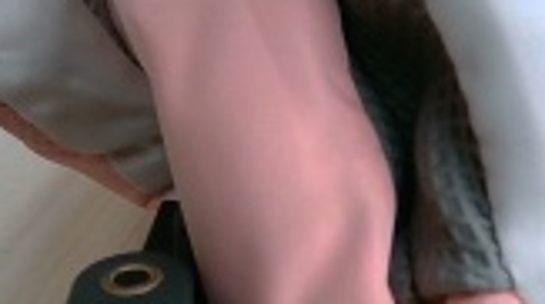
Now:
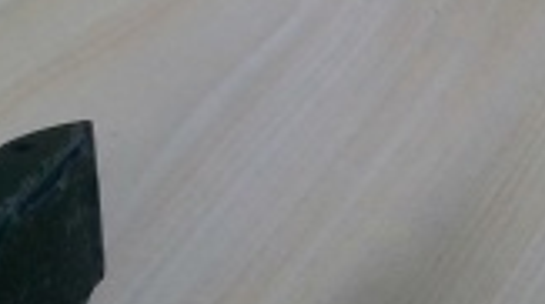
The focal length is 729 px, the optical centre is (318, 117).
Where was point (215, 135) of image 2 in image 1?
[38, 281]
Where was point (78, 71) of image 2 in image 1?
out of view
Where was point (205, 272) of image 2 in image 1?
out of view
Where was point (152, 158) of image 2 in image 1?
out of view
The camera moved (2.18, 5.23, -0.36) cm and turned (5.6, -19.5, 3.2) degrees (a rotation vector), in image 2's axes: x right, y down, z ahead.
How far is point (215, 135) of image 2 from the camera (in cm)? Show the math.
Match in image 1: (38, 281)
Lens distortion: small
Corrected for the turn = (38, 281) rotated by (-5.6, 19.5, -3.2) degrees = (306, 353)
Disparity in y = 353 - 135 = 218 px
Pixels from centre = 353 - 117 = 236 px
Depth = (focal length * move down - pixels from centre * move ahead) / disparity = (729 * 5.23 - 236 * (-0.36)) / 218 = (3812.67 - (-84.96)) / 218 = 3897.63 / 218 = 17.9 cm
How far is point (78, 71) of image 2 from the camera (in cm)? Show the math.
Match in image 1: out of view, so can't triangulate
Depth: about 18.4 cm
